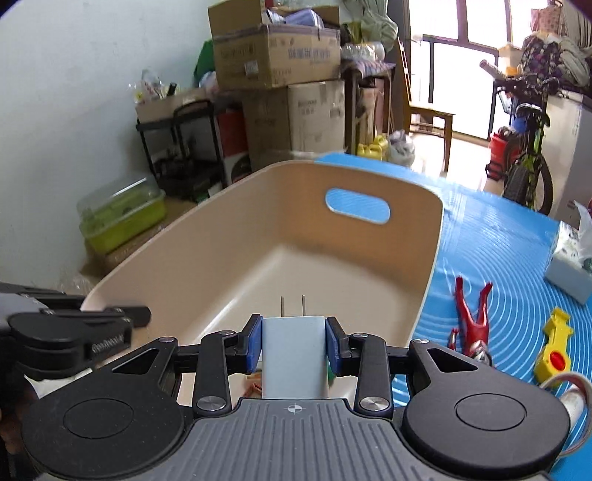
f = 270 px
depth reading for the point at (470, 87)	202.6 centimeters
farther one between the point at (328, 32) and the point at (525, 288)	the point at (328, 32)
the point at (515, 199) camera depth	48.2 centimeters
farther of the point at (522, 183) and the point at (358, 409)	the point at (522, 183)
the point at (328, 32) distance from the point at (525, 288)	109.9 centimeters
the point at (255, 303) depth value	30.1 centimeters
